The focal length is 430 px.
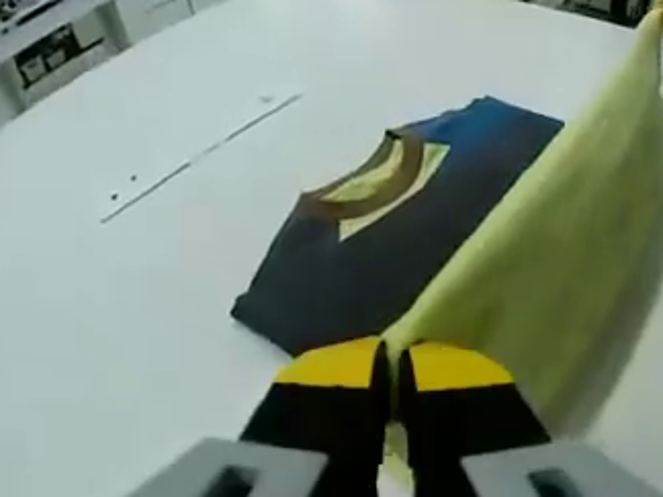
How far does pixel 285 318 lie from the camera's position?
0.303 meters

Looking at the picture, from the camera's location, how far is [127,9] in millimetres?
1745

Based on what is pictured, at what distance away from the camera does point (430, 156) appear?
1.264ft

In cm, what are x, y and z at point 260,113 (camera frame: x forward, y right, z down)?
(51.3, -9.0, -16.4)

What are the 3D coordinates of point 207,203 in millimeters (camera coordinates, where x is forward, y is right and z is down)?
(418, -124, -41)

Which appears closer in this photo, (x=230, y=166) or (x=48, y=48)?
(x=230, y=166)

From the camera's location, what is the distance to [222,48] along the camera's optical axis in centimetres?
70.9

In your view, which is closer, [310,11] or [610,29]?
[610,29]

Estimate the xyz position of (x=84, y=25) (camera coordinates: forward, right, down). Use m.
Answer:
(3.360, -2.545, -2.012)

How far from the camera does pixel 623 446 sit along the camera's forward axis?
0.191 m

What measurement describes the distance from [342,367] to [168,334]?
0.844ft

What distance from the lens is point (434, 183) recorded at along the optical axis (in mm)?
363

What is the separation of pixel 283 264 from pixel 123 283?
0.160 meters

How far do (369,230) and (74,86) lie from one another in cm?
80.2

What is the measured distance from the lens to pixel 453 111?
430 mm

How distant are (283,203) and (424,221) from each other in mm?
133

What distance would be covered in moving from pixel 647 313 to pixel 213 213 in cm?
37.5

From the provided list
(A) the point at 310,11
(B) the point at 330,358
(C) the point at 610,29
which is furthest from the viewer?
(A) the point at 310,11

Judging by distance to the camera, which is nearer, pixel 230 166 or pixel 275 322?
pixel 275 322

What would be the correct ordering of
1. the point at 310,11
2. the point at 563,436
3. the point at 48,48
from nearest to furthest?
1. the point at 563,436
2. the point at 310,11
3. the point at 48,48

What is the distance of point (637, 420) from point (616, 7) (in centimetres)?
88.2

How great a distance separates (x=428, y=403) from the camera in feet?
0.295

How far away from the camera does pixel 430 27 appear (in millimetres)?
600
